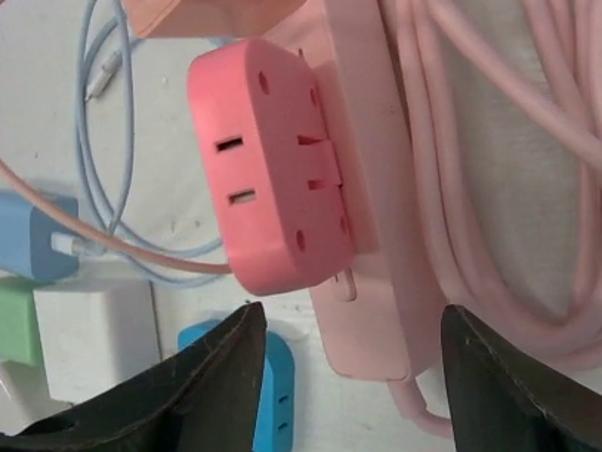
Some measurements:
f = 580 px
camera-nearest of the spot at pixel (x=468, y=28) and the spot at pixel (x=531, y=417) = the spot at pixel (x=531, y=417)
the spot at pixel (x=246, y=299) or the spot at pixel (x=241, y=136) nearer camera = the spot at pixel (x=241, y=136)
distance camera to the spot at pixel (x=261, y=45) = 0.146 m
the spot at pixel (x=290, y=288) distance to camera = 0.146 m
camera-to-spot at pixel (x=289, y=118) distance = 0.152 m
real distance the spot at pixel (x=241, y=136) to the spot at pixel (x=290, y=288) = 0.039 m
